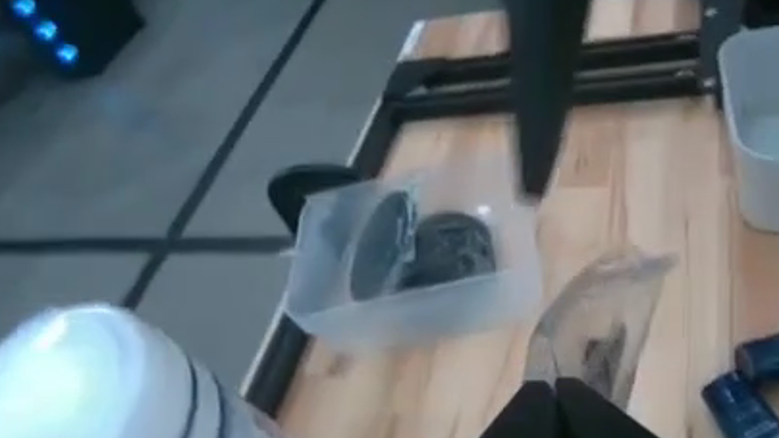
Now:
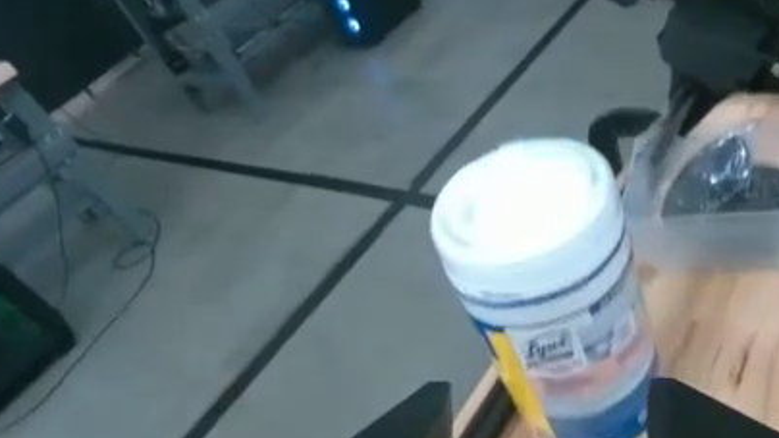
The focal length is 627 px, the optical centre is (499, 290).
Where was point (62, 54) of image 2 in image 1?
out of view
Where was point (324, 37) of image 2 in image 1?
[36, 71]
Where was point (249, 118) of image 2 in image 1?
out of view
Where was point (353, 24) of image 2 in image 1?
[65, 53]
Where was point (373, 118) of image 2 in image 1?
[112, 160]
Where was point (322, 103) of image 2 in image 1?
[47, 150]
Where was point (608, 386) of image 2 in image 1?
out of view
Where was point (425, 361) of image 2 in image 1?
hidden
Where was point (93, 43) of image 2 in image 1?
out of view
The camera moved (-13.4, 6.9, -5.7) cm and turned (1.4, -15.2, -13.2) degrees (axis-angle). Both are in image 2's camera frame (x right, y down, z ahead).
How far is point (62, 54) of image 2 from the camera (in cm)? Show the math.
Same point in image 1: out of view, so can't triangulate
Depth by eye ≈ 404.4 cm
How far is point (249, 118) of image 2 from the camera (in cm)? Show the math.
Same point in image 1: out of view, so can't triangulate
Depth by eye ≈ 354.6 cm
